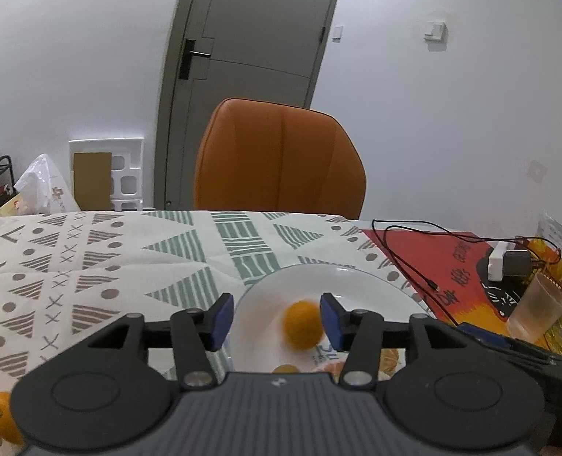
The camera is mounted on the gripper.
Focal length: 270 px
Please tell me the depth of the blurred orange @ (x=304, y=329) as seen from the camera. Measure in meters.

roughly 0.216 m

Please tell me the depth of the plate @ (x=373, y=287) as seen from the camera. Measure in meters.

roughly 0.281 m

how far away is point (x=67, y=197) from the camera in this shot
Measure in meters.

roughly 1.135 m

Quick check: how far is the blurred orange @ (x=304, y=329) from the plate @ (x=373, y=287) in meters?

roughly 0.106 m

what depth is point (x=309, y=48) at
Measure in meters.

roughly 1.369 m

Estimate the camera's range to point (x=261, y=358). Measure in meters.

roughly 0.194 m

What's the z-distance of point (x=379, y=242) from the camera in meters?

roughly 0.451 m

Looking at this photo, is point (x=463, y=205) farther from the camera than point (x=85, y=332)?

yep

